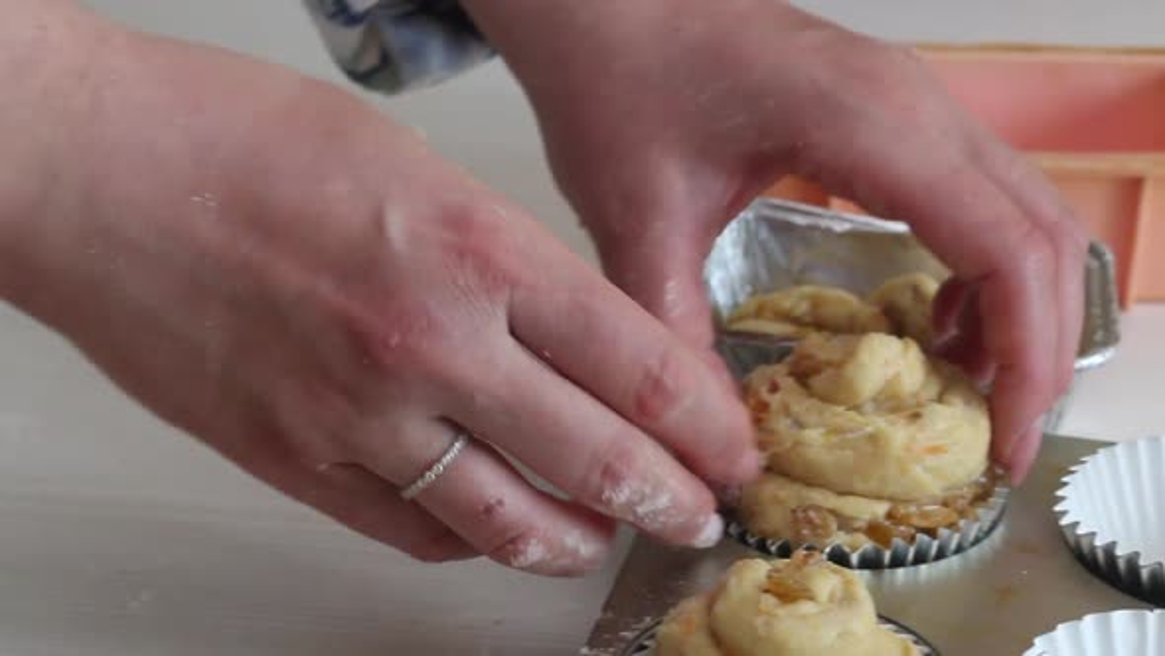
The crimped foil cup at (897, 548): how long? 0.065 metres
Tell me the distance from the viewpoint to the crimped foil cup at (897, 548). 0.572 metres
